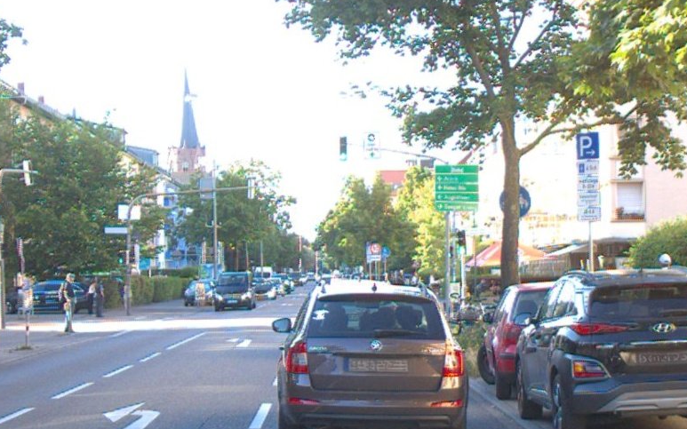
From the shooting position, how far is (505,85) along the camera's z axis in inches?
883

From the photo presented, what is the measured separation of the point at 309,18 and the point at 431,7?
247 cm

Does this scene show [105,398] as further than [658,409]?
Yes

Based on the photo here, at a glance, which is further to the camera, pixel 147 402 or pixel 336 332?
pixel 147 402

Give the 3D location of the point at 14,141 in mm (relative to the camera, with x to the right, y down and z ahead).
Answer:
(-17190, -3623, 75450)

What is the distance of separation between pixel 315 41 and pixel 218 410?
11.0 m

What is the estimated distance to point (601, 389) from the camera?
12924 millimetres

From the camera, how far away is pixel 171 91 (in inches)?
2277

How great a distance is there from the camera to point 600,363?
1304cm

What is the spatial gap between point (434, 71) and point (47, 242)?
162ft

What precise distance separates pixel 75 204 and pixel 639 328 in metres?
61.9

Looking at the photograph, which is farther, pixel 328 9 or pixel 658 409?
pixel 328 9

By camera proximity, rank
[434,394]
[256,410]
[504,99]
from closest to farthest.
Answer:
1. [434,394]
2. [256,410]
3. [504,99]

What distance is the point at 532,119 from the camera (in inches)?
862

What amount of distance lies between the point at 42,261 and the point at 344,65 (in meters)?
50.4

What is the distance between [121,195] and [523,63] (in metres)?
52.0

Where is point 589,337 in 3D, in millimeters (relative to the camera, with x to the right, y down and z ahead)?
(2233, 1062, 12949)

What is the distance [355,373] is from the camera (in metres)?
12.0

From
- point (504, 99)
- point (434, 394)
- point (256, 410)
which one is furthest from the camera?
point (504, 99)

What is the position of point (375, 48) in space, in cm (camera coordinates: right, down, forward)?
(53, -263, 2391)

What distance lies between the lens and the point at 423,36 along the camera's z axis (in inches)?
1050

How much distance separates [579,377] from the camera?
1295 cm

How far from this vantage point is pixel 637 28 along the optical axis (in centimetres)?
954
